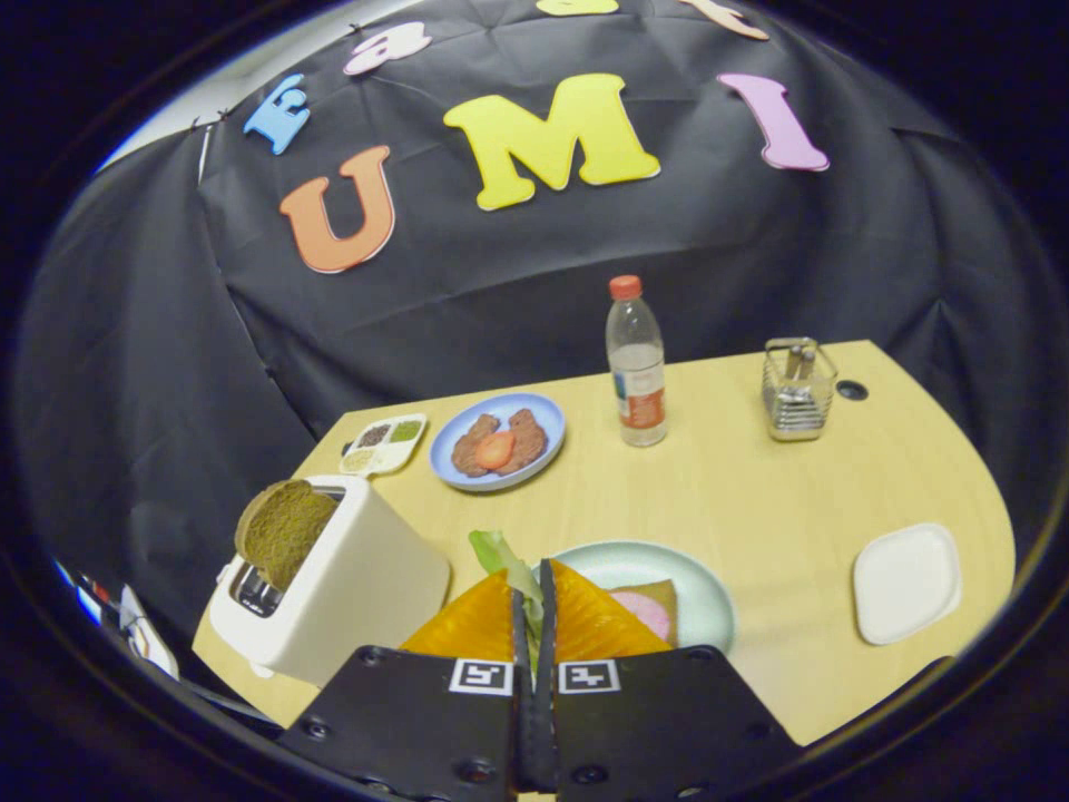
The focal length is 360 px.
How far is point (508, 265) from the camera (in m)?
0.659
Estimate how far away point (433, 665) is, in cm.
6.0
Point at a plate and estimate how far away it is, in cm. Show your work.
Pixel: (503, 404)
Opposite edges: (433, 470), (563, 415)
Size in the image = √((563 − 433)² + (470 − 415)²) = 141 px
Real size ≈ 21.0 cm
Depth = focal length × real size ÷ size in the image = 360 × 21.0 ÷ 141 = 53.6 cm
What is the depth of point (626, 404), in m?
0.417
